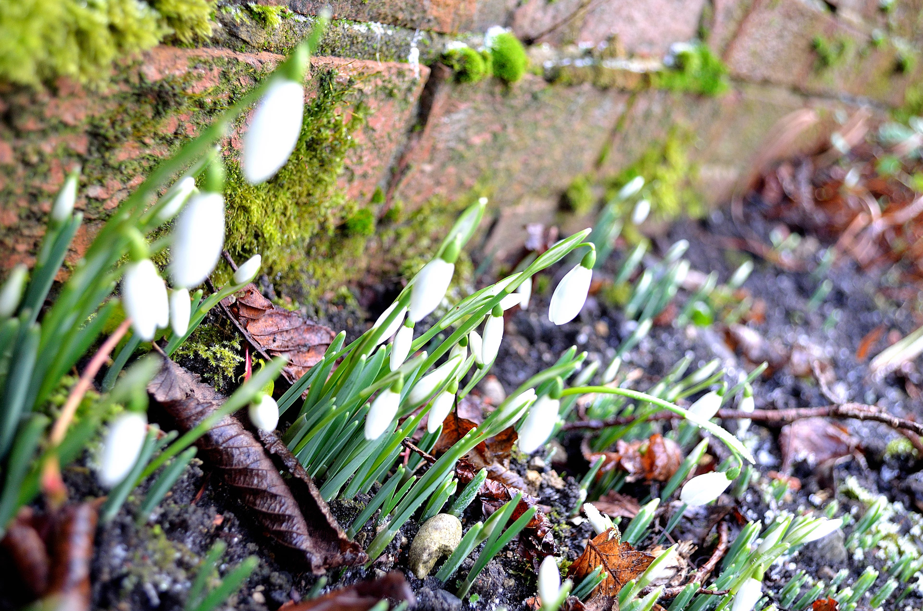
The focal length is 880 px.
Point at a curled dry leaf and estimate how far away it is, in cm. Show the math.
Position in the image: (256, 474)
Edge pixels: (159, 373), (342, 565)
Apparent size = √((342 - 159)² + (565 - 373)²) = 265 px
Actual size ≈ 7.3 cm
Depth = focal length × actual size / apparent size = 880 × 7.3 / 265 = 24.2 cm
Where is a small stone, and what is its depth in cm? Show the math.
Position in the image: (434, 543)
Edge pixels: (412, 571), (454, 516)
Apparent size = √((454 - 412)² + (571 - 516)²) = 69 px
Actual size ≈ 2.1 cm
Depth = focal length × actual size / apparent size = 880 × 2.1 / 69 = 26.8 cm
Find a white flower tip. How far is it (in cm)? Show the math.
Position in the image: (122, 447)
Edge pixels: (104, 486), (137, 411)
Apparent size = √((137 - 104)² + (486 - 411)²) = 82 px
Actual size ≈ 1.7 cm
Depth = focal length × actual size / apparent size = 880 × 1.7 / 82 = 18.2 cm
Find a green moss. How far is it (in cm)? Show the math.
Position in the image: (694, 73)
Edge pixels: (652, 76), (727, 70)
Apparent size = √((727 - 652)² + (76 - 70)²) = 75 px
Actual size ≈ 4.3 cm
Depth = focal length × actual size / apparent size = 880 × 4.3 / 75 = 50.5 cm
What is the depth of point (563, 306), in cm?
24.9
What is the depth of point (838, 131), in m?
0.70
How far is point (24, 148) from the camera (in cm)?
22.2
